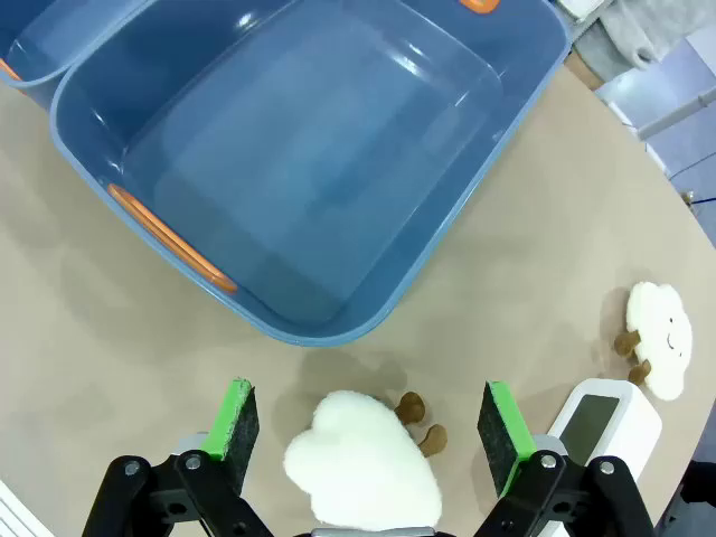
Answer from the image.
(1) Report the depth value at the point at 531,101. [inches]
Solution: 7
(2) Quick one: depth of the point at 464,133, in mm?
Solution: 277
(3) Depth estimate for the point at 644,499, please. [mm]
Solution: 275
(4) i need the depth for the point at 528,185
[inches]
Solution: 11
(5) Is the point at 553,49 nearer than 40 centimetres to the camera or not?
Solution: Yes.
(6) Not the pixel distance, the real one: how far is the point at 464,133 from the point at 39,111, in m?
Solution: 0.34
